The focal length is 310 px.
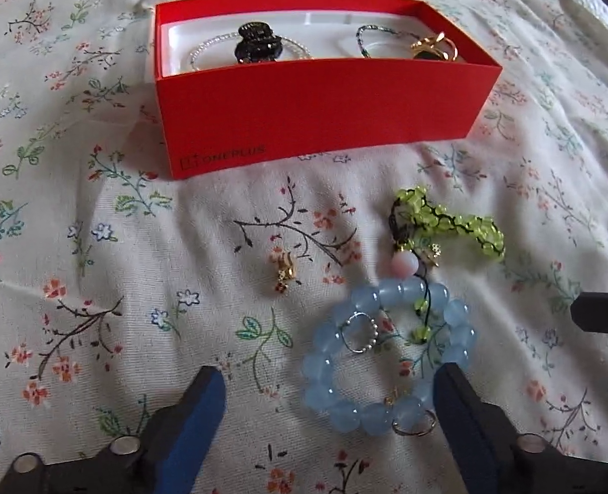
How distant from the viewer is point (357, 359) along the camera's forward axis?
0.14 m

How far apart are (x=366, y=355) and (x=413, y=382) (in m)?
0.02

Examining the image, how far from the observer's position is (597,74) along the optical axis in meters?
0.32

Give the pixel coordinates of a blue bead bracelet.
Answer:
(381, 362)

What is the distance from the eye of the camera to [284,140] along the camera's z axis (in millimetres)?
175

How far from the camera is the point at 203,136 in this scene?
158 mm

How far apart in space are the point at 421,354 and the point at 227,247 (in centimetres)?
9.3

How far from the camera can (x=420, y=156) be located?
19.8 cm

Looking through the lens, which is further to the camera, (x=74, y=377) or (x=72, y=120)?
(x=72, y=120)

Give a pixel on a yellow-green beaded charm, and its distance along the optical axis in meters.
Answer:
[453,225], 0.171 meters

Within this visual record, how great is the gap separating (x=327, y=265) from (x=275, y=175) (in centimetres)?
5.3

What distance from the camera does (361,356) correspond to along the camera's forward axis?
0.14 meters

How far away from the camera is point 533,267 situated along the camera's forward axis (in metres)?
0.17

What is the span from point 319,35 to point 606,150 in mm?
262

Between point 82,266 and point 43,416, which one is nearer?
point 43,416

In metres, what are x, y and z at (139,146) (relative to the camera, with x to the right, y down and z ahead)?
(-0.087, -0.053, 0.176)

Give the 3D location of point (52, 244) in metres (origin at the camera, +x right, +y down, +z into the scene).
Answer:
(-0.116, -0.003, 0.140)

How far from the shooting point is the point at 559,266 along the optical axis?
0.548 feet

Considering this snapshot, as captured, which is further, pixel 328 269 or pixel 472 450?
pixel 328 269

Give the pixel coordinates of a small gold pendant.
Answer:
(284,270)
